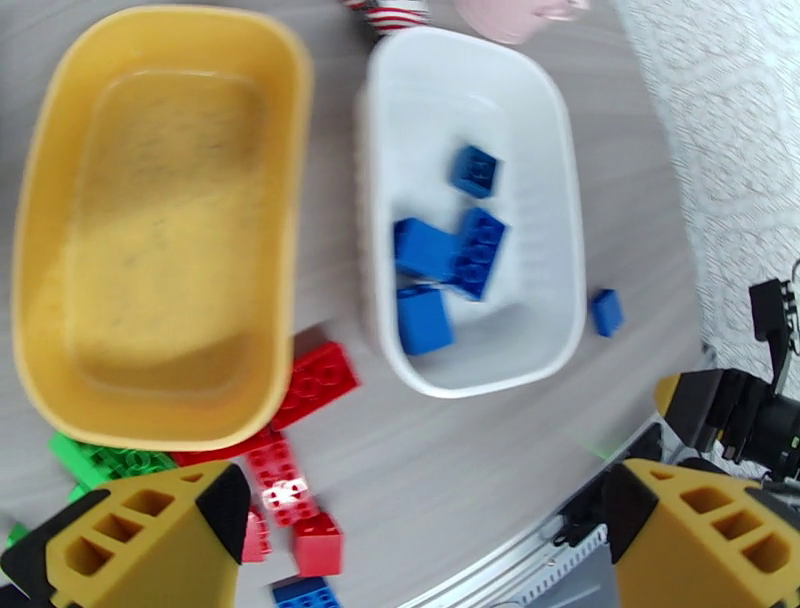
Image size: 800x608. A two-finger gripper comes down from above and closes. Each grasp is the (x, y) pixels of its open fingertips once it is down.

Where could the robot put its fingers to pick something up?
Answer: [[582, 332], [619, 292]]

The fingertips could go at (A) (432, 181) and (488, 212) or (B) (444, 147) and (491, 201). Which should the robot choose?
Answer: B

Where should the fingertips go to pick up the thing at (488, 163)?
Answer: [[436, 151], [494, 203]]

